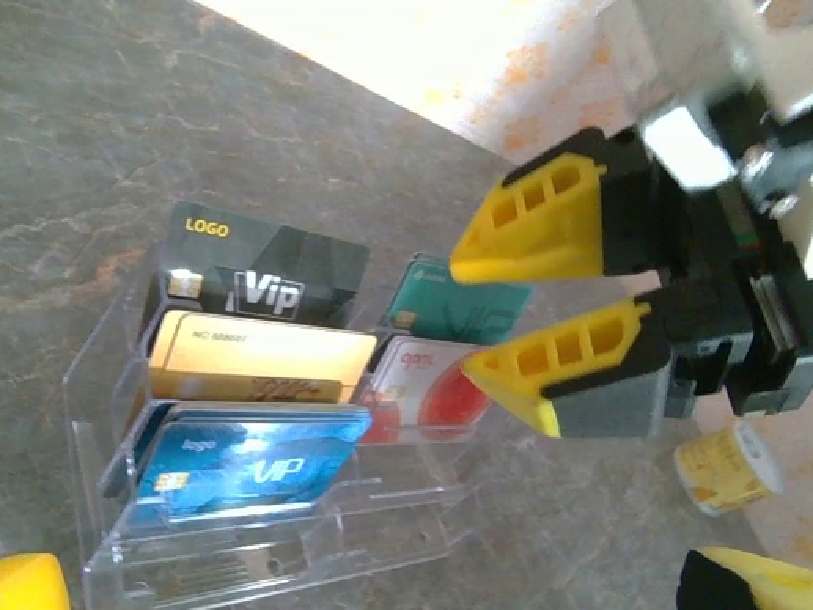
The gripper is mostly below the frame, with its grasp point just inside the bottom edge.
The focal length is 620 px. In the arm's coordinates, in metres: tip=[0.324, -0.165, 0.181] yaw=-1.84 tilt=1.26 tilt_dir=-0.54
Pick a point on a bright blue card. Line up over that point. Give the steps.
Bright blue card: at (244, 466)
Where the gripper would land: below the image
Offset right in the image: about 0.030 m
Offset up in the image: about 0.083 m
Image right, in the arm's axes = (cos(yaw), sin(yaw)) = (cos(-1.84), sin(-1.84)) = (-0.266, -0.964)
Image up, in the arm's axes = (-sin(yaw), cos(yaw)) = (0.964, -0.266)
Move = offset right * image right + offset up * image up = 0.030 * (-0.266, -0.964) + 0.083 * (0.964, -0.266) = (0.072, -0.051) m
Goal = tip + move = (0.324, -0.165) + (0.072, -0.051) = (0.396, -0.216) m
Distance to move = sqrt(0.072^2 + (-0.051)^2) = 0.088 m
Lined up already (within 0.02 m)? 0.088 >= 0.02, so no
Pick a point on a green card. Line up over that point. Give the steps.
Green card: at (456, 305)
Where the gripper would land: below the image
Offset right in the image: about 0.098 m
Offset up in the image: about 0.168 m
Image right, in the arm's axes = (cos(yaw), sin(yaw)) = (cos(-1.84), sin(-1.84)) = (-0.266, -0.964)
Image up, in the arm's axes = (-sin(yaw), cos(yaw)) = (0.964, -0.266)
Move = offset right * image right + offset up * image up = 0.098 * (-0.266, -0.964) + 0.168 * (0.964, -0.266) = (0.136, -0.139) m
Goal = tip + move = (0.324, -0.165) + (0.136, -0.139) = (0.460, -0.304) m
Distance to move = sqrt(0.136^2 + (-0.139)^2) = 0.194 m
Lined up already (within 0.02 m)? 0.194 >= 0.02, so no
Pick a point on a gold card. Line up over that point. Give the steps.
Gold card: at (261, 360)
Where the gripper would land: below the image
Offset right in the image: about 0.018 m
Offset up in the image: about 0.109 m
Image right, in the arm's axes = (cos(yaw), sin(yaw)) = (cos(-1.84), sin(-1.84)) = (-0.266, -0.964)
Image up, in the arm's axes = (-sin(yaw), cos(yaw)) = (0.964, -0.266)
Move = offset right * image right + offset up * image up = 0.018 * (-0.266, -0.964) + 0.109 * (0.964, -0.266) = (0.100, -0.046) m
Goal = tip + move = (0.324, -0.165) + (0.100, -0.046) = (0.424, -0.211) m
Distance to move = sqrt(0.100^2 + (-0.046)^2) = 0.110 m
Lined up already (within 0.02 m)? 0.110 >= 0.02, so no
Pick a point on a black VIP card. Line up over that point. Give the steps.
Black VIP card: at (266, 283)
Where the gripper would land: below the image
Offset right in the image: about 0.009 m
Offset up in the image: about 0.133 m
Image right, in the arm's axes = (cos(yaw), sin(yaw)) = (cos(-1.84), sin(-1.84)) = (-0.266, -0.964)
Image up, in the arm's axes = (-sin(yaw), cos(yaw)) = (0.964, -0.266)
Move = offset right * image right + offset up * image up = 0.009 * (-0.266, -0.964) + 0.133 * (0.964, -0.266) = (0.126, -0.044) m
Goal = tip + move = (0.324, -0.165) + (0.126, -0.044) = (0.450, -0.209) m
Distance to move = sqrt(0.126^2 + (-0.044)^2) = 0.133 m
Lined up already (within 0.02 m)? 0.133 >= 0.02, so no
